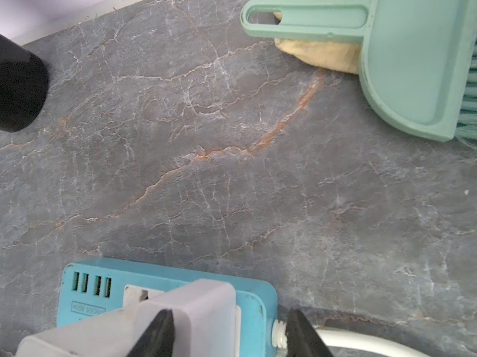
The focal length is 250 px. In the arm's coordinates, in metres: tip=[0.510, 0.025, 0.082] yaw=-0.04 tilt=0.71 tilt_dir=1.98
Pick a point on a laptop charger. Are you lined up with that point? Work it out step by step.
Laptop charger: pixel (201, 307)
Going straight down, the gripper lands at: (254, 301)
Gap right in the picture ≈ -0.009 m
Gap up in the picture ≈ 0.008 m (as if seen from straight overhead; perspective puts the point's pixel below the landing spot)
Picture right, in the arm's axes = (cos(yaw), sin(yaw)) = (cos(-0.04), sin(-0.04)) = (0.999, -0.040)
Picture up, in the arm's axes = (-sin(yaw), cos(yaw)) = (0.040, 0.999)
Move = gap right · picture right + gap up · picture up = -0.009 · (0.999, -0.040) + 0.008 · (0.040, 0.999) = (-0.009, 0.008) m
Target = tip + move = (0.510, 0.025) + (-0.009, 0.008) = (0.501, 0.033) m
Length of the move = √((-0.009)² + 0.008²) = 0.012 m
Lined up (within 0.02 m)? 0.012 < 0.02, so yes
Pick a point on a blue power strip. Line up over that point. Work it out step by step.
Blue power strip: pixel (162, 273)
Going straight down, the gripper lands at: (254, 301)
Gap right in the picture ≈ -0.066 m
Gap up in the picture ≈ 0.007 m
Picture right, in the arm's axes = (cos(yaw), sin(yaw)) = (cos(-0.04), sin(-0.04)) = (0.999, -0.040)
Picture up, in the arm's axes = (-sin(yaw), cos(yaw)) = (0.040, 0.999)
Move = gap right · picture right + gap up · picture up = -0.066 · (0.999, -0.040) + 0.007 · (0.040, 0.999) = (-0.066, 0.010) m
Target = tip + move = (0.510, 0.025) + (-0.066, 0.010) = (0.444, 0.035) m
Length of the move = √((-0.066)² + 0.010²) = 0.067 m
Lined up to begin with (within 0.02 m)? 0.067 ≥ 0.02, so no
